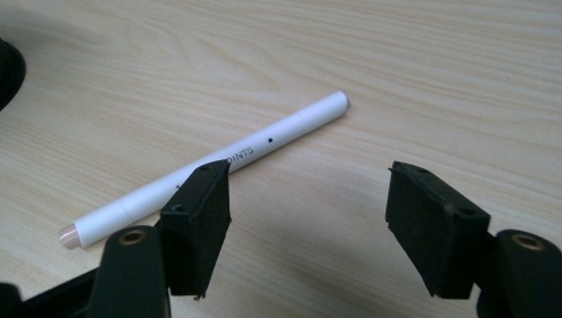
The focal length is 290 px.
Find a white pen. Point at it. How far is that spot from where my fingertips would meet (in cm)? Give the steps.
Where the fingertips would meet: at (303, 175), depth ≈ 11.2 cm
White pen: at (135, 206), depth ≈ 12.6 cm
Forward = object depth - fingertip depth = 12.6 - 11.2 = 1.4 cm
Right of the fingertips ≈ -7.3 cm
Down from the fingertips ≈ 1.4 cm
Straight-line distance = √(forward² + right² + down²) = √(1.4² + (-7.3)² + 1.4²) = 7.6 cm
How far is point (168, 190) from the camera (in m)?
0.130
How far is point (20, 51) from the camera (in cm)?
19.1
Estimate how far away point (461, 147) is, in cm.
14.6
